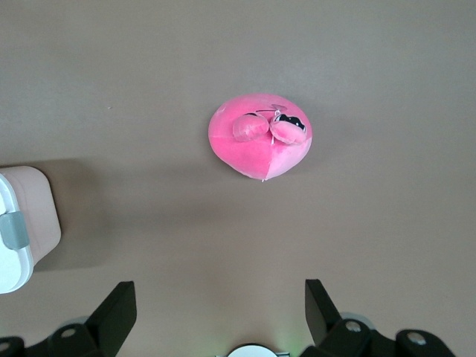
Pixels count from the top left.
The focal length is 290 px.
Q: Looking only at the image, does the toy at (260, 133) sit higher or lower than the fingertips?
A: higher
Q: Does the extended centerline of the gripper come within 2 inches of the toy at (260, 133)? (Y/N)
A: N
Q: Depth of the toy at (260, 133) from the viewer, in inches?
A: around 16.3 inches
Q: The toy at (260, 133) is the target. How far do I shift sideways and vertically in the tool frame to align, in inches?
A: right: 1.7 inches / up: 3.8 inches
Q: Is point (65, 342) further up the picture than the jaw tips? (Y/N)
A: N
